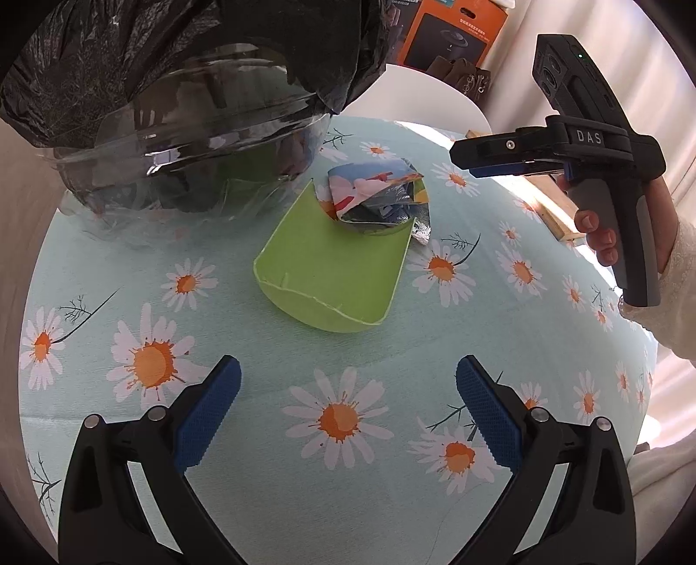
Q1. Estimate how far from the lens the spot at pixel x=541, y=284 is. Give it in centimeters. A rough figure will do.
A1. About 22 cm from the camera.

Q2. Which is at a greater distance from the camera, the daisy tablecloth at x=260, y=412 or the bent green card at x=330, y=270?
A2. The bent green card, it's more distant.

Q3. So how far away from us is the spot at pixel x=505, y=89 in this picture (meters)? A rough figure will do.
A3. That's 0.76 m.

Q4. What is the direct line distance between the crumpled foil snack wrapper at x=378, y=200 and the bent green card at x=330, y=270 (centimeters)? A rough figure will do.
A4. About 6 cm, straight-line.

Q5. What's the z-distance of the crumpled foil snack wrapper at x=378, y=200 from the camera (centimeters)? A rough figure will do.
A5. It's roughly 18 cm from the lens.

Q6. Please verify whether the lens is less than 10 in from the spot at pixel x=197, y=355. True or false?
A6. True.

